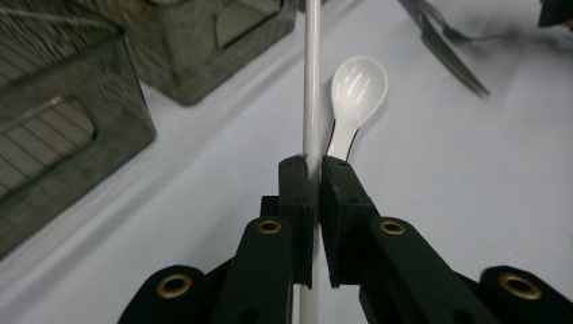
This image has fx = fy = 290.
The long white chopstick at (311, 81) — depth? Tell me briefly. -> 0.119 meters, roughly.
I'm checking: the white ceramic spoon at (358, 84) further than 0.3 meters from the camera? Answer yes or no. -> No
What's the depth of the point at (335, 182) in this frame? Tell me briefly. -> About 0.086 meters from the camera.
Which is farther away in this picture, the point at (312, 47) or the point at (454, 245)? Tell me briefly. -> The point at (454, 245) is further.
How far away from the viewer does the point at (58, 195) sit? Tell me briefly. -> Estimated at 0.156 meters.
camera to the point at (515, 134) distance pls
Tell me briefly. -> Its depth is about 0.238 meters.
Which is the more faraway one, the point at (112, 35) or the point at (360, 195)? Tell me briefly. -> My answer is the point at (112, 35).
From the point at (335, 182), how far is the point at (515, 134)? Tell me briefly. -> My estimate is 0.232 meters.
